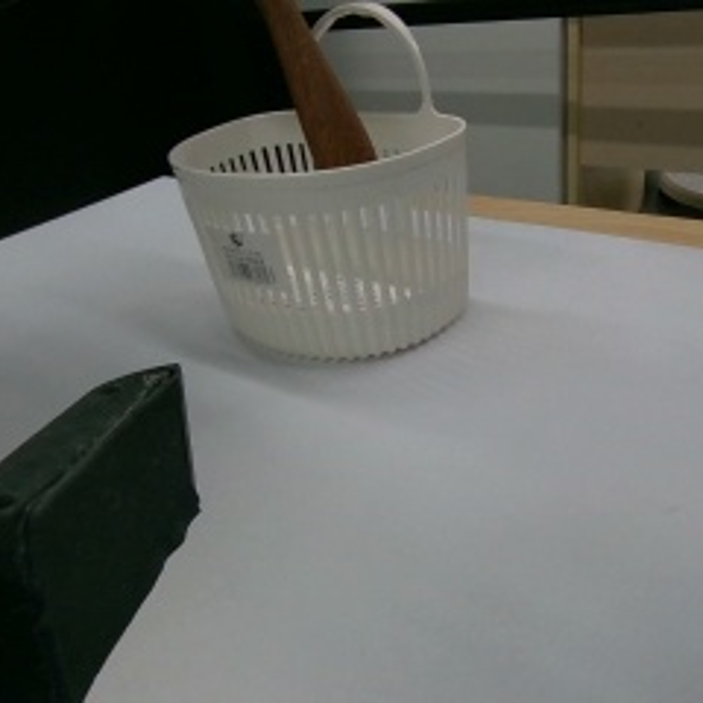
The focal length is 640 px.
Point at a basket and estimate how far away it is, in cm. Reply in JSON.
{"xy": [335, 244], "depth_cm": 29.1}
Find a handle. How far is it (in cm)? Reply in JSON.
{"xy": [335, 136], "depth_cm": 32.5}
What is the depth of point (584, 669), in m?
0.179
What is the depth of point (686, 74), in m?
1.284
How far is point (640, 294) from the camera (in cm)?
35.8
